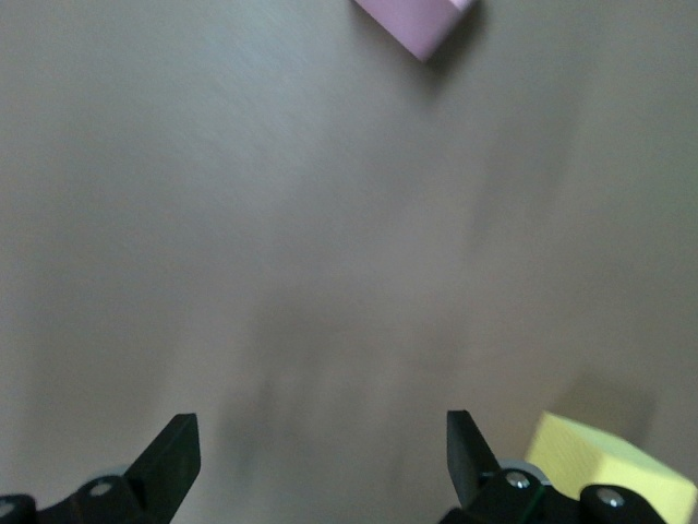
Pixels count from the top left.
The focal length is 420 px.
Please report the distance between the fingertips and the pink block at (420, 24). Answer: 212 mm
How far is it, along the gripper's heading, from the fingertips to the yellow block at (578, 455)? Answer: 72 mm
Need to know: does aligning with the yellow block at (578, 455) require a leftward move of the jaws? Answer: No
